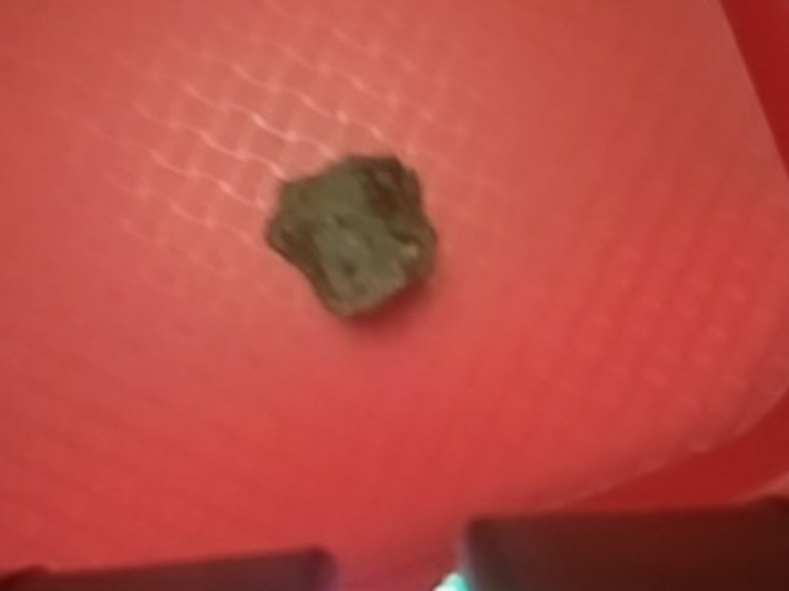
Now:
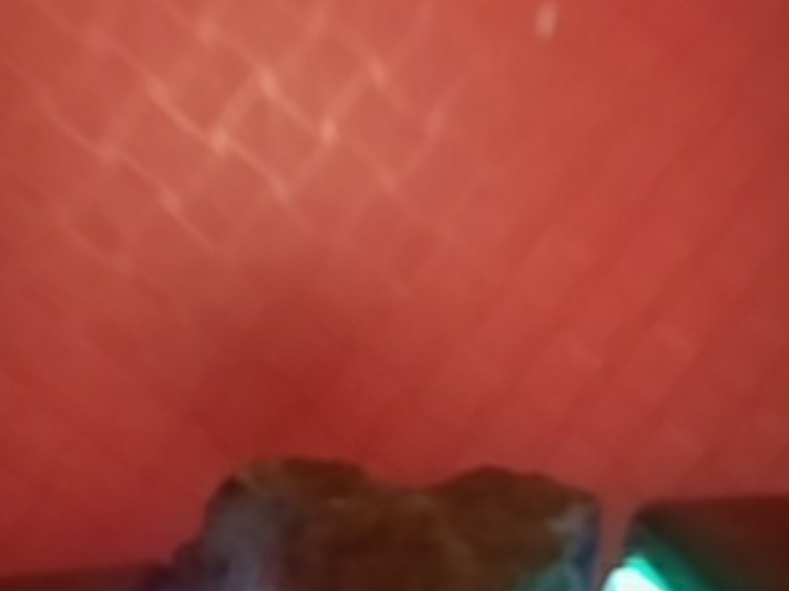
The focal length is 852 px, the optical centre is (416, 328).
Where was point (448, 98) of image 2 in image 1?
[311, 8]
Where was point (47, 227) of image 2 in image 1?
[138, 120]
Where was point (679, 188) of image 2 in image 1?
[440, 19]
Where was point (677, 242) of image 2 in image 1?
[447, 46]
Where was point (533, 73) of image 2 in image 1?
out of view
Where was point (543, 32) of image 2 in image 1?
out of view
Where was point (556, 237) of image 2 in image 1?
[383, 60]
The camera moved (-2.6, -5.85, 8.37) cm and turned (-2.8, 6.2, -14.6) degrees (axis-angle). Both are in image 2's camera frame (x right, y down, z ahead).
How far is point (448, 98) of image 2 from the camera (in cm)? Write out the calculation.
Match in image 1: (311, 8)
Lens distortion: small
Corrected for the turn = (311, 8) rotated by (2.8, -6.2, 14.6) degrees = (307, -74)
Shift in y = -74 - 98 = -172 px
Pixels from centre = -74 - 328 = -402 px
Depth = (focal length * move down - pixels from centre * move ahead) / shift = (852 * (-5.85) - (-402) * 8.37) / (-172) = (-4984.2 - (-3364.74)) / (-172) = -1619.46 / (-172) = 9.4 cm
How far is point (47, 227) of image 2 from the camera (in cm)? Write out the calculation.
Match in image 1: (138, 120)
Lens distortion: small
Corrected for the turn = (138, 120) rotated by (2.8, -6.2, 14.6) degrees = (99, -13)
Shift in y = -13 - 227 = -240 px
Pixels from centre = -13 - 328 = -341 px
Depth = (focal length * move down - pixels from centre * move ahead) / shift = (852 * (-5.85) - (-341) * 8.37) / (-240) = (-4984.2 - (-2854.17)) / (-240) = -2130.03 / (-240) = 8.9 cm
